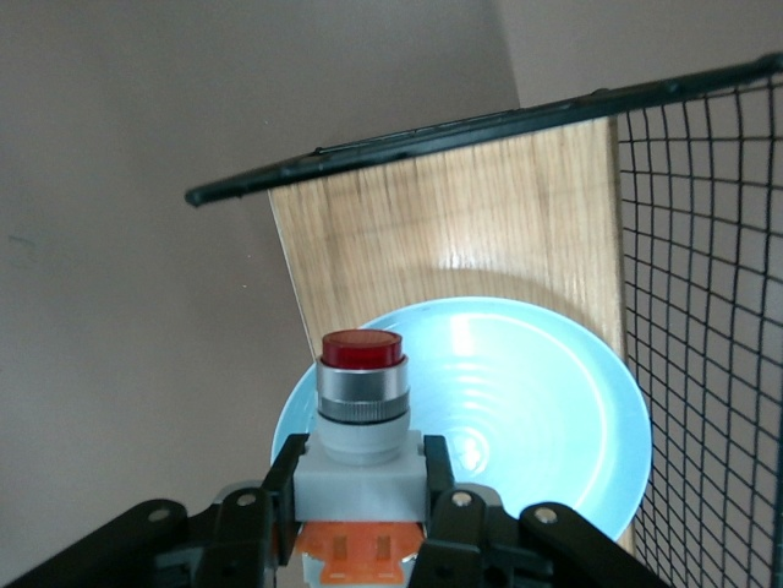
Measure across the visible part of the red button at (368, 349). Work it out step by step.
True size ≈ 2.2 cm
Opposite edges: (323, 349), (401, 349)
Size in pixels = 401 − 323 = 78 px
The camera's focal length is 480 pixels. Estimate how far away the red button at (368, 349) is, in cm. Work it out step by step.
Depth = focal length × true size / size in pixels = 480 × 2.2 / 78 = 13.5 cm
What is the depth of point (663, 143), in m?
0.355
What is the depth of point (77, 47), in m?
0.328
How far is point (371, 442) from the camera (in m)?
0.130
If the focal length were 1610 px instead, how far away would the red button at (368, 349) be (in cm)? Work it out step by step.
Depth = focal length × true size / size in pixels = 1610 × 2.2 / 78 = 45.4 cm
